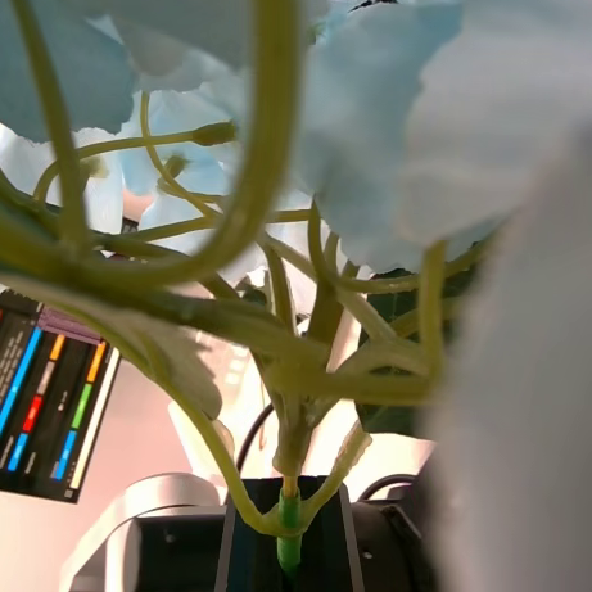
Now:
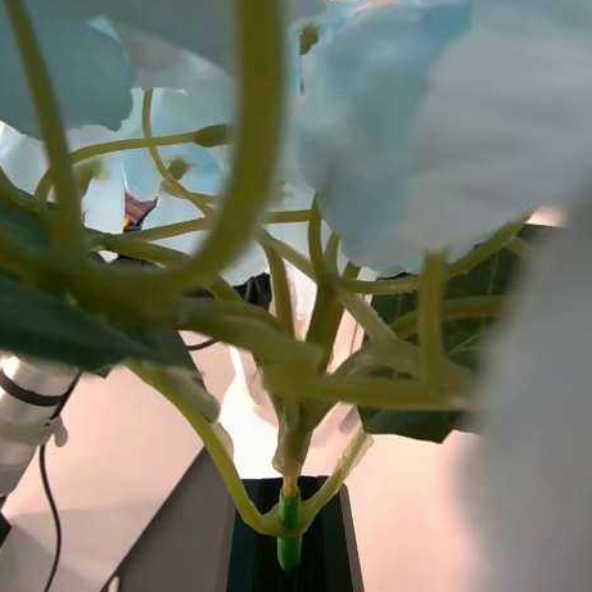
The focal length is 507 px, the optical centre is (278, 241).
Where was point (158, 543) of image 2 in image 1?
out of view
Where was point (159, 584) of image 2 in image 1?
out of view
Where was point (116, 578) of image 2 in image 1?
out of view
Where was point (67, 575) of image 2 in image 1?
out of view
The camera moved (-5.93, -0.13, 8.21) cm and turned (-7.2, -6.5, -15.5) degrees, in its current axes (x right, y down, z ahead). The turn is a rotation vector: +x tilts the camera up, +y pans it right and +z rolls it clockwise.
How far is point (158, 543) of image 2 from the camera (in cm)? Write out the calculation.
Match in image 1: out of view, so can't triangulate
Depth: about 264.0 cm
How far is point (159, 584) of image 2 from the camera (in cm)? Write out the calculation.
Match in image 1: out of view, so can't triangulate
Depth: about 239.4 cm
